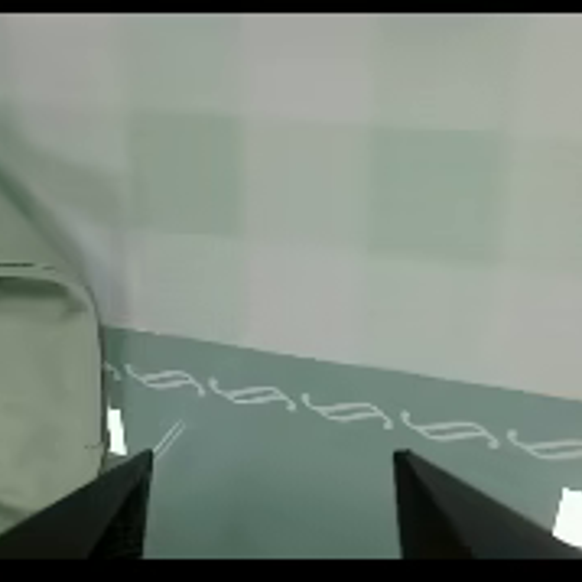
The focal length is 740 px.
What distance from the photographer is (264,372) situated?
10.74 inches

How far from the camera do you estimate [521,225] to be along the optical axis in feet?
0.743

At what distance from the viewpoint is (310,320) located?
0.851 ft

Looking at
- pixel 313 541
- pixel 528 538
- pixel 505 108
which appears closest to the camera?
pixel 528 538

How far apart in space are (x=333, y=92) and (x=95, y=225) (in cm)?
10.0

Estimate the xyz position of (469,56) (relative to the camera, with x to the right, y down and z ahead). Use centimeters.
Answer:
(5.0, -6.5, 21.3)

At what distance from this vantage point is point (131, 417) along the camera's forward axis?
0.300 metres

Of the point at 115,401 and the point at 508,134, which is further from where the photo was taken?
the point at 115,401

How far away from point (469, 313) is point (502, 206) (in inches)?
1.44

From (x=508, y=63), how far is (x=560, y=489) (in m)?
0.142

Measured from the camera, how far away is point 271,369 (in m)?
0.272

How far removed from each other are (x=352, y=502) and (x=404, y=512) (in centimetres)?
10.1

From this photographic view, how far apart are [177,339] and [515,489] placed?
13.3 centimetres

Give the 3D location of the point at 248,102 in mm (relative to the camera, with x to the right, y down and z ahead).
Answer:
(-13, -59, 236)

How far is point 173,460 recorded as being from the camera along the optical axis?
30.2cm

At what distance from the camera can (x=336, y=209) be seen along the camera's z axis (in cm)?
24.1

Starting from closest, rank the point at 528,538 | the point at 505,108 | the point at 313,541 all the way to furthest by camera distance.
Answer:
the point at 528,538
the point at 505,108
the point at 313,541

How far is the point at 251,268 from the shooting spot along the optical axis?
0.847 feet

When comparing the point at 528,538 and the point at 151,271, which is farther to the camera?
the point at 151,271

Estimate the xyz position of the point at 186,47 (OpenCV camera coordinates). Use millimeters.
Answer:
(-32, -76, 234)

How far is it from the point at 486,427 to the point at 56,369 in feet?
0.556

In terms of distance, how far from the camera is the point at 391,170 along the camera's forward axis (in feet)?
0.759

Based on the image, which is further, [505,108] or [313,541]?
[313,541]
